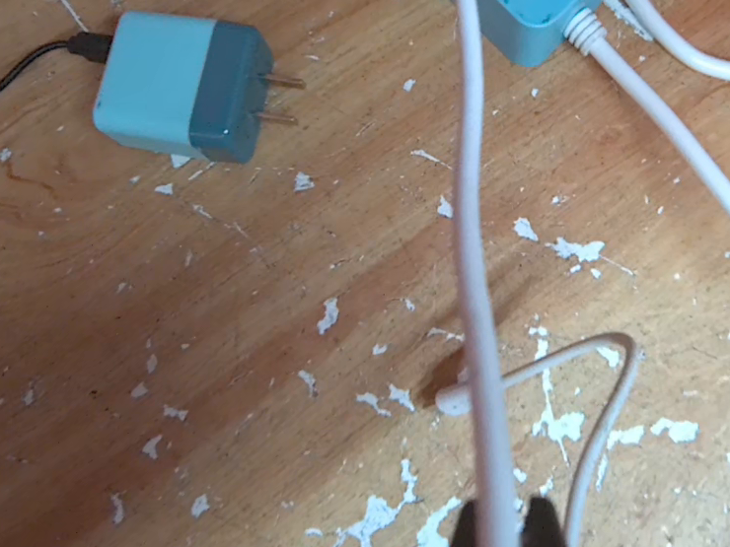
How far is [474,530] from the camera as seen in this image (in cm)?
9.0

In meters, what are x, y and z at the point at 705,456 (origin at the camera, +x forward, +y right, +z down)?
(0.216, 0.115, 0.058)

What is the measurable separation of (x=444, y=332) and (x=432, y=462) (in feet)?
0.127

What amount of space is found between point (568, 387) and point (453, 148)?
0.088 metres

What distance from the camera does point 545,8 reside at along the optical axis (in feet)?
0.683

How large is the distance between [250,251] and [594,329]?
0.121 m

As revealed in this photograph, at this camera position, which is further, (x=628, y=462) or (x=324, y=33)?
(x=324, y=33)

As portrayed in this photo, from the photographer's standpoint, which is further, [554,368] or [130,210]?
[130,210]

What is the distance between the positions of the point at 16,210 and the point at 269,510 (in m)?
0.127

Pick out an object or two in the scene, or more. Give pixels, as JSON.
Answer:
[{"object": "white charging cable", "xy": [469, 119]}]

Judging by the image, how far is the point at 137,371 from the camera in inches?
9.51

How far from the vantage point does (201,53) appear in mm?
223

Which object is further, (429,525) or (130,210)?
(130,210)

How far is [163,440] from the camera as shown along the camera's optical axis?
0.781 feet

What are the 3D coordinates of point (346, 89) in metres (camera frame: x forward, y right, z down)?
(0.245, -0.005, -0.064)

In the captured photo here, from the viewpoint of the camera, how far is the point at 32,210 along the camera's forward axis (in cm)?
25.2

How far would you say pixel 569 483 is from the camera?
0.726 ft

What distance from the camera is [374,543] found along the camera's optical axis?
0.227 m
